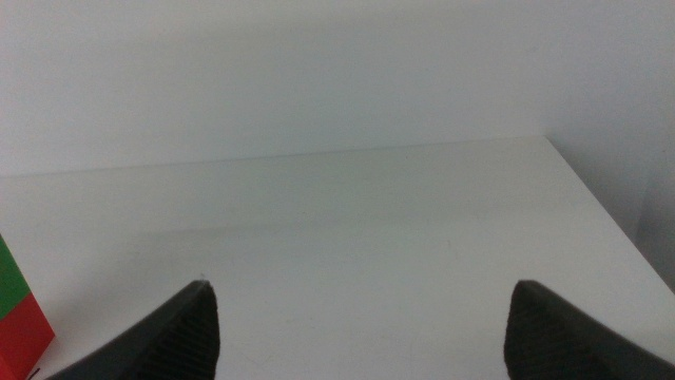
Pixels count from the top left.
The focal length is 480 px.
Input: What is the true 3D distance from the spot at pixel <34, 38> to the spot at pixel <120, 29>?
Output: about 11.7 cm
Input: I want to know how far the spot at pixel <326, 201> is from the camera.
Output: about 53.2 cm
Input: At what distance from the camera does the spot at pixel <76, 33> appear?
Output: about 60.1 cm
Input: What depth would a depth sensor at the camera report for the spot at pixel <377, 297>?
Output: about 38.7 cm
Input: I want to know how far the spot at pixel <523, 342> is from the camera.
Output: about 11.0 cm
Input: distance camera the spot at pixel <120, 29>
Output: about 59.5 cm
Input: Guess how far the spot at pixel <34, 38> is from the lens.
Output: about 60.7 cm
